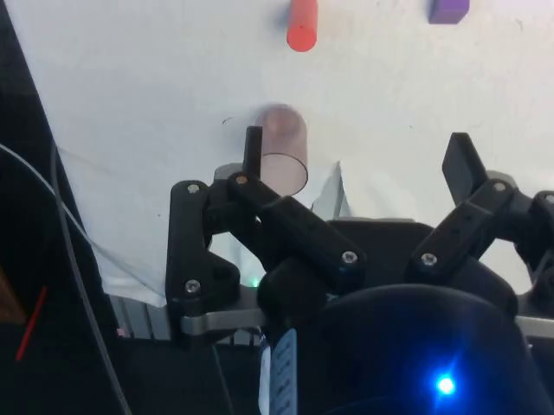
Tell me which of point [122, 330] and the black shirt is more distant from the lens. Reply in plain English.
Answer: I can't spot any black shirt.
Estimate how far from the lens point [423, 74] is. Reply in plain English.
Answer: Looks like 59.3 cm.
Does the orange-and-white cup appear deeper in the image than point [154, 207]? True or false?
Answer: I can't spot any orange-and-white cup.
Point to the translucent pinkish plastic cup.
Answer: [284, 148]
